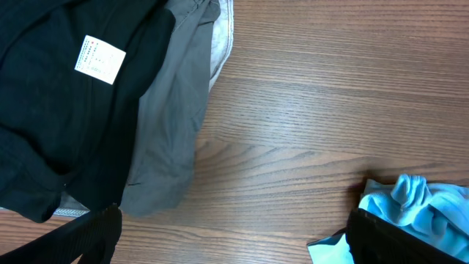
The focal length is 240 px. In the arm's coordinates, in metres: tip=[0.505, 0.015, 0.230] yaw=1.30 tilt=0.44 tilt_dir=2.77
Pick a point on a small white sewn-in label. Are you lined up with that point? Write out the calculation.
Small white sewn-in label: at (100, 61)
Going straight down, the gripper lands at: (226, 154)
Offset right in the picture: about -0.095 m
Offset up in the picture: about 0.085 m
Picture right, in the arm's axes = (cos(yaw), sin(yaw)) = (cos(1.30), sin(1.30)) = (0.267, 0.964)
Picture up, in the arm's axes = (-sin(yaw), cos(yaw)) = (-0.964, 0.267)
Move = offset right * picture right + offset up * picture up = -0.095 * (0.267, 0.964) + 0.085 * (-0.964, 0.267) = (-0.107, -0.069) m
Target = tip + move = (0.505, 0.015) + (-0.107, -0.069) = (0.398, -0.054) m
Distance to move = sqrt((-0.107)^2 + (-0.069)^2) = 0.127 m
Lined up (within 0.02 m)? 0.127 >= 0.02, so no
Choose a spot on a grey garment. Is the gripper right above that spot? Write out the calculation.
Grey garment: at (173, 102)
Going straight down, the gripper lands at: (226, 154)
Offset right in the picture: about -0.054 m
Offset up in the picture: about 0.062 m
Picture right, in the arm's axes = (cos(yaw), sin(yaw)) = (cos(1.30), sin(1.30)) = (0.267, 0.964)
Picture up, in the arm's axes = (-sin(yaw), cos(yaw)) = (-0.964, 0.267)
Move = offset right * picture right + offset up * picture up = -0.054 * (0.267, 0.964) + 0.062 * (-0.964, 0.267) = (-0.074, -0.036) m
Target = tip + move = (0.505, 0.015) + (-0.074, -0.036) = (0.431, -0.021) m
Distance to move = sqrt((-0.074)^2 + (-0.036)^2) = 0.082 m
Lined up (within 0.02 m)? 0.082 >= 0.02, so no
